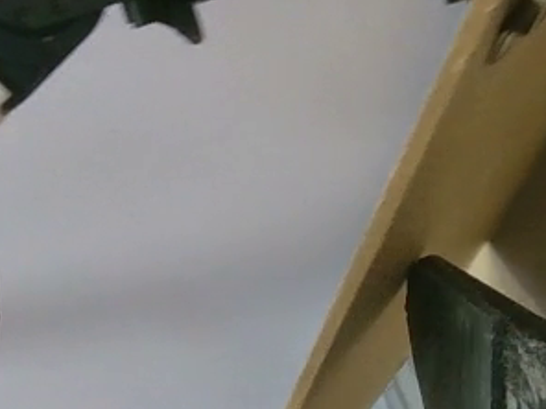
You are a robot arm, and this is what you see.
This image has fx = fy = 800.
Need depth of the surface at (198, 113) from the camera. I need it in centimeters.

approximately 56.9 cm

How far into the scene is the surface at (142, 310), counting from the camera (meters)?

approximately 0.655 m

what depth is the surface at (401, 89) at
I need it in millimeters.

approximately 587 mm

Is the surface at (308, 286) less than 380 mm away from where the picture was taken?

no

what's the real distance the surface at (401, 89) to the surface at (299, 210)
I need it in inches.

approximately 4.8 in

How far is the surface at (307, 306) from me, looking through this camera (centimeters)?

approximately 68.5 cm

